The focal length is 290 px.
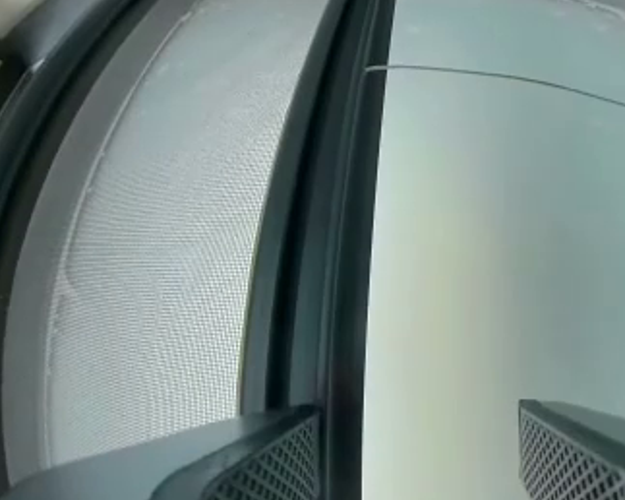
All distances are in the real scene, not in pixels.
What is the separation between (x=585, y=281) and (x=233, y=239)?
0.862 ft

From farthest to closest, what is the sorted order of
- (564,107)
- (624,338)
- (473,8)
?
(473,8) > (564,107) > (624,338)

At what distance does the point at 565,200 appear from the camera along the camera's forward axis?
164 millimetres

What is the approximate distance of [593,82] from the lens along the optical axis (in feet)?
0.625

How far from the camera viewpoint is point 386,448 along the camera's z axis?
6.01 inches

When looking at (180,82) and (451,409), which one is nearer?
(451,409)

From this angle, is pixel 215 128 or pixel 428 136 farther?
pixel 215 128

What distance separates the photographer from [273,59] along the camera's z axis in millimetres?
302

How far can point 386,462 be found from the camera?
5.90 inches

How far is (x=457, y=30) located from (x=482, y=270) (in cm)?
27.8

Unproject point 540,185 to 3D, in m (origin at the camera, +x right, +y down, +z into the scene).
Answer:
(0.168, -0.054, 0.174)

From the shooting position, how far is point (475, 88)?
22.1cm

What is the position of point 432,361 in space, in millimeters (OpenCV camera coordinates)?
(70, 69, 161)

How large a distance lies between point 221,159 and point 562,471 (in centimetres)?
29.5

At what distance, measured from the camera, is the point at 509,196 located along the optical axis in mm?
179

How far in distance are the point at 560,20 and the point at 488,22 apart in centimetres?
11.3

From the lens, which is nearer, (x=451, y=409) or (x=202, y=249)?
(x=451, y=409)

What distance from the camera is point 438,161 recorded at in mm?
205

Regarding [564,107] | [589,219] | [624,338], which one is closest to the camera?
[624,338]

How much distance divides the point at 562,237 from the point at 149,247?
33.1 centimetres

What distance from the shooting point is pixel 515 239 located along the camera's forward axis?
0.168m

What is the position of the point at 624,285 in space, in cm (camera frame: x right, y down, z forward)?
(21.9, 2.3, 13.0)

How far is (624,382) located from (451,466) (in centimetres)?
13.6
